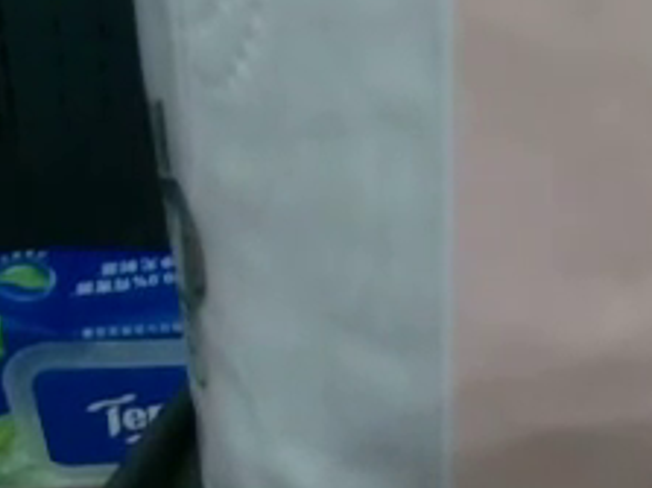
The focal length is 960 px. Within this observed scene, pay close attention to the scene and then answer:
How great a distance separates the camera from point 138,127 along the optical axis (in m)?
0.63

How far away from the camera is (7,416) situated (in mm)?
386

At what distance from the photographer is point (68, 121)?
0.63 metres

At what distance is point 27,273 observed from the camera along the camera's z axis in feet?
1.25

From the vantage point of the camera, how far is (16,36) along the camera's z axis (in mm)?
619

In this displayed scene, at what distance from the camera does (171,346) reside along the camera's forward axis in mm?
368
